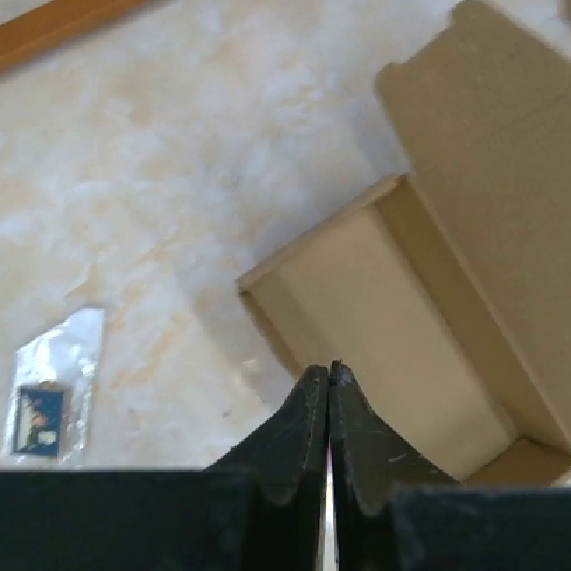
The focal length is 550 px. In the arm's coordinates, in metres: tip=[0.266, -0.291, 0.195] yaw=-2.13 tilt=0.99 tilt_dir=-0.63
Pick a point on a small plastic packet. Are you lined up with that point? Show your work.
Small plastic packet: at (45, 433)
Going straight down, the gripper lands at: (302, 376)
Error right in the image ~ -0.147 m
Error up in the image ~ -0.032 m
Image right, in the arm's axes = (cos(yaw), sin(yaw)) = (cos(-2.13), sin(-2.13)) = (-0.531, -0.848)
Image up, in the arm's axes = (-sin(yaw), cos(yaw)) = (0.848, -0.531)
Move = error right * image right + error up * image up = -0.147 * (-0.531, -0.848) + (-0.032) * (0.848, -0.531) = (0.051, 0.142) m
Target = tip + move = (0.266, -0.291) + (0.051, 0.142) = (0.317, -0.149) m
Length of the move = sqrt(0.051**2 + 0.142**2) = 0.151 m
Lined up (within 0.02 m)? 0.151 >= 0.02, so no
